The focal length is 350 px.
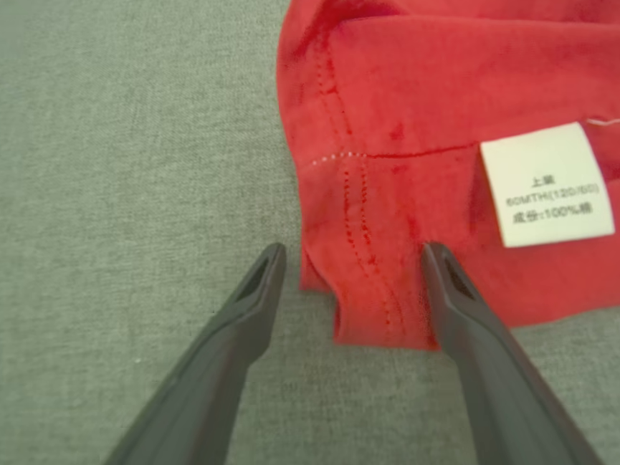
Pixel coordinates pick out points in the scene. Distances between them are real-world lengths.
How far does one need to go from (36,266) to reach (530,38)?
0.166 meters

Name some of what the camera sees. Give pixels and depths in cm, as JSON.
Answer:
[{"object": "white label", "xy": [546, 184], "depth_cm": 7.7}]

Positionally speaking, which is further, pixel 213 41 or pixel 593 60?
pixel 213 41

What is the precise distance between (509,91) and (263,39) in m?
0.095

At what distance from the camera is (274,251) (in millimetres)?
97

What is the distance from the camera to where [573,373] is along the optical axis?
0.265 ft

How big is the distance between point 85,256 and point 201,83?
7.2 cm

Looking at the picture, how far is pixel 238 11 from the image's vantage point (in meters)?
0.148

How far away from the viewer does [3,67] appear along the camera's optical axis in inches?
6.32

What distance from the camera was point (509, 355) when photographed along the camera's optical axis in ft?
0.208

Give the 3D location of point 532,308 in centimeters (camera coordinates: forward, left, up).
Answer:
(8.6, -5.8, -2.0)

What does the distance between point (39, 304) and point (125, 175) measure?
1.80 inches

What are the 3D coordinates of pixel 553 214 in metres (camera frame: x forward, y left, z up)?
(0.075, -0.057, 0.004)

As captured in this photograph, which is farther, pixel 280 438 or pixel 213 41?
pixel 213 41

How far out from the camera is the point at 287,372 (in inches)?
3.62

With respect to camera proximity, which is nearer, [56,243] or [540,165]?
[540,165]

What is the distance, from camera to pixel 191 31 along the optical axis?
0.147 meters

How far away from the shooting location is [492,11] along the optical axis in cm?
11.0
